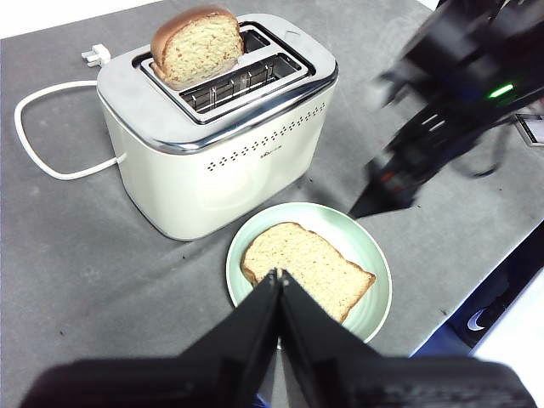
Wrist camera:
The distance from the camera to the spot at (x=237, y=285) exceeds that to the spot at (x=254, y=93) by 7.3 cm.
The distance from the camera to the spot at (x=19, y=224) exceeds that to the spot at (x=236, y=387) by 40.5 cm.
The distance from the camera to the spot at (x=527, y=73) exceeds that to the spot at (x=325, y=318) by 18.8 cm.
From where the picture was taken, the spot at (x=447, y=104) is about 32.4 cm away.
